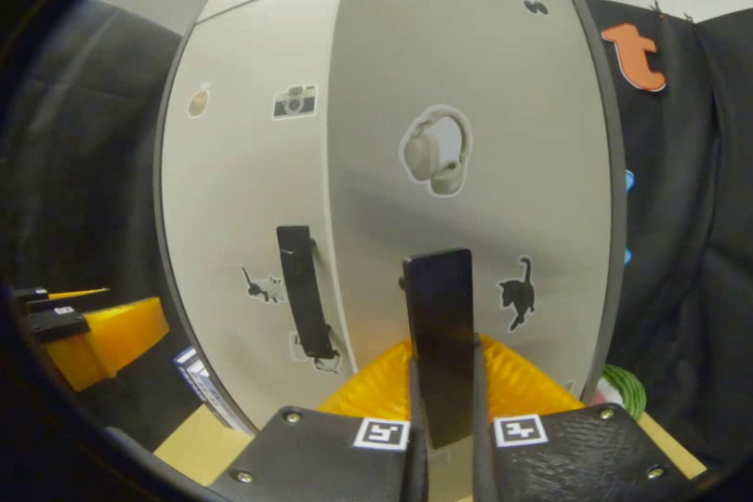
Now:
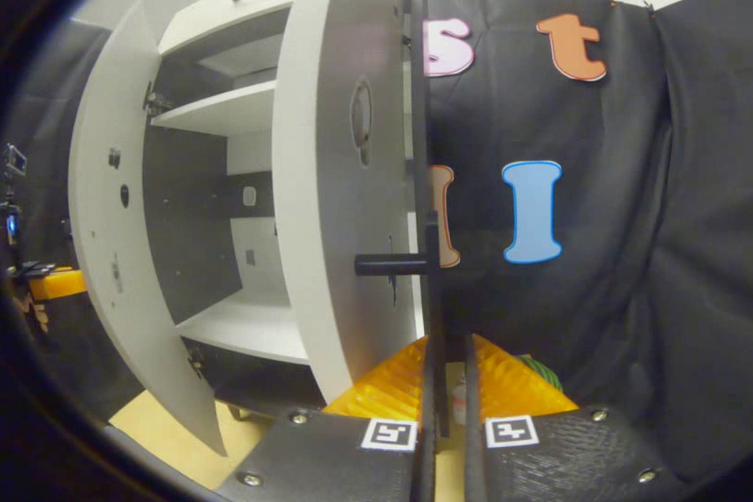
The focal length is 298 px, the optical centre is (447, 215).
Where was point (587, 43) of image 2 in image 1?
[647, 54]
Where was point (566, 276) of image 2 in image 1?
[635, 280]
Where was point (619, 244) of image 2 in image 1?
[679, 248]
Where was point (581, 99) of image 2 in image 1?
[646, 108]
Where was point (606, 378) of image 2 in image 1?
[655, 378]
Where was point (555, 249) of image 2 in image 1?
[627, 255]
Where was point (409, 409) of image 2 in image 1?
on the gripper
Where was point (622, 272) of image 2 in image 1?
[679, 275]
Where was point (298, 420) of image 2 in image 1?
on the gripper
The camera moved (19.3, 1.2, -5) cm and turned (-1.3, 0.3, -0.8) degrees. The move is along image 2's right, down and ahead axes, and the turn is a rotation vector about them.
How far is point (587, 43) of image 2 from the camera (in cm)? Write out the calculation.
In image 1: (647, 54)
Lens distortion: too large to triangulate
Estimated depth ≈ 65.0 cm
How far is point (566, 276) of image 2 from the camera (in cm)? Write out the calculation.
In image 1: (635, 280)
Lens distortion: too large to triangulate
Estimated depth ≈ 76.7 cm
